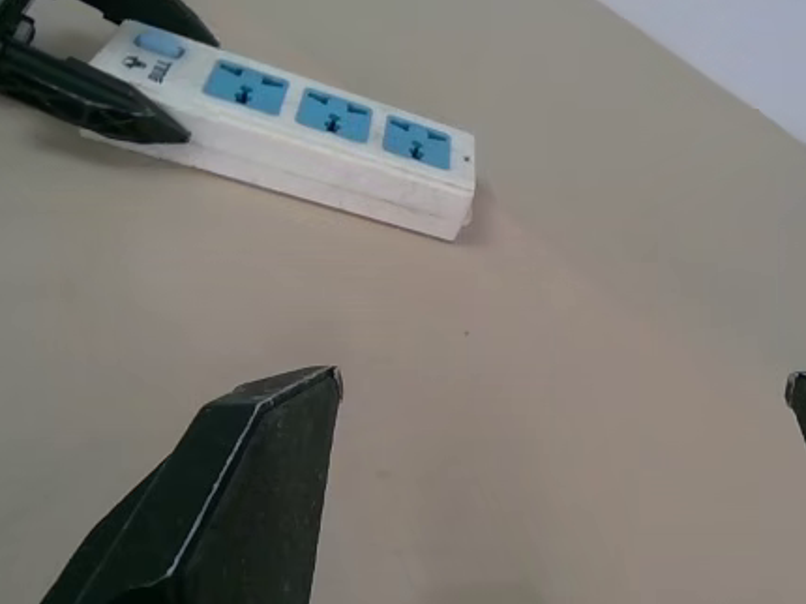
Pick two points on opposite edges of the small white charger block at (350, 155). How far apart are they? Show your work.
Real span ≈ 15.8 cm
Edges: (133, 86), (473, 194)
Span in the image = √((473 - 133)² + (194 - 86)²) = 357 px
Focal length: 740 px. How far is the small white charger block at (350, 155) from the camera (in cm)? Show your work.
Distance from the camera = focal length × real span / span in the image = 740 × 15.8 / 357 = 32.8 cm
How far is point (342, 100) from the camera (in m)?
0.37
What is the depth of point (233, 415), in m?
0.07
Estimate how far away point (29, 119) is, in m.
0.32
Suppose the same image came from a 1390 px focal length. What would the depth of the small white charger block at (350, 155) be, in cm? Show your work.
Distance from the camera = focal length × real span / span in the image = 1390 × 15.8 / 357 = 61.5 cm
